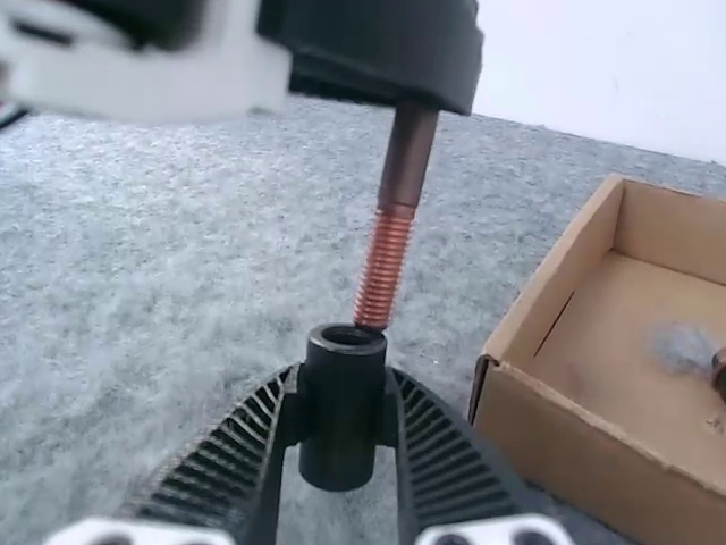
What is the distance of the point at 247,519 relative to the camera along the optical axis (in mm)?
76

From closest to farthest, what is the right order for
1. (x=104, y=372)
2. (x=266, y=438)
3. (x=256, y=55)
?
(x=256, y=55)
(x=266, y=438)
(x=104, y=372)

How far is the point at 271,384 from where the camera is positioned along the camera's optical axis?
0.368ft

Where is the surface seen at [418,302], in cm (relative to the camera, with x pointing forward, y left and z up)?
(23.1, -2.7, -1.6)

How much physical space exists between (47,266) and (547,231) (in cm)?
25.9

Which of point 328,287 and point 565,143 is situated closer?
point 328,287

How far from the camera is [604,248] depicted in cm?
24.1

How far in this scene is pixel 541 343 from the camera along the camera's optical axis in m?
0.202

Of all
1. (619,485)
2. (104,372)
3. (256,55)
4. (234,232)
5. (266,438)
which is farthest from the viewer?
(234,232)

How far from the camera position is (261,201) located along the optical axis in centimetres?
30.5

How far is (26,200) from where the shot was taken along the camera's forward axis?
1.035 feet

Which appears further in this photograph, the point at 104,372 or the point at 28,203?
the point at 28,203

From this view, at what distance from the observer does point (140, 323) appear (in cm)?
22.5

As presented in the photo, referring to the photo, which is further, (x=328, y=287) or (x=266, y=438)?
(x=328, y=287)

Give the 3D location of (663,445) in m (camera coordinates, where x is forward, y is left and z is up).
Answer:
(0.168, -0.099, -0.058)

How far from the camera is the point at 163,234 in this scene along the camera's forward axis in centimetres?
28.0

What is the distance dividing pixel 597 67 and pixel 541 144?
67mm

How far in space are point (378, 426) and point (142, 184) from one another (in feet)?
0.887

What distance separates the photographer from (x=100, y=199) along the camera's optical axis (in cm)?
31.5

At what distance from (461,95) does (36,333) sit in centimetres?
21.2

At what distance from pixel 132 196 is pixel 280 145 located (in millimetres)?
107

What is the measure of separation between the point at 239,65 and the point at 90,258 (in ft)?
0.784

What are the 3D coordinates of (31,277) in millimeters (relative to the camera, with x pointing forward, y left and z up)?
(254, 161, -5)
